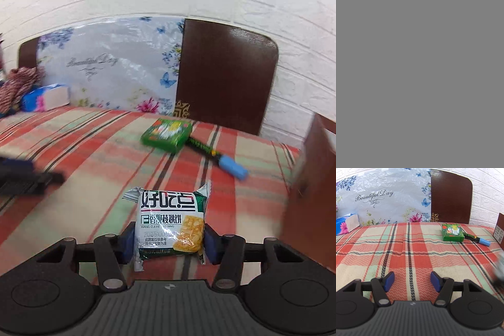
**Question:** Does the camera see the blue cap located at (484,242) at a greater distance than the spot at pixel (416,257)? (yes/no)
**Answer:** yes

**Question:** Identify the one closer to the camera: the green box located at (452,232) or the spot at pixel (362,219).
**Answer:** the green box located at (452,232)

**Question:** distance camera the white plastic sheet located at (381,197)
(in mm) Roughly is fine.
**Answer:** roughly 321 millimeters

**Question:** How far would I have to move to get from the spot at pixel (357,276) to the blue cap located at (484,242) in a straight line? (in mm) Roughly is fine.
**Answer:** roughly 338 millimeters

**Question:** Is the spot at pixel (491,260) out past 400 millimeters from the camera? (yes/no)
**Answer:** no

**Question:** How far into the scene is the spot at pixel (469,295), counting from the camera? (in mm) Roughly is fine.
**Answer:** roughly 64 millimeters

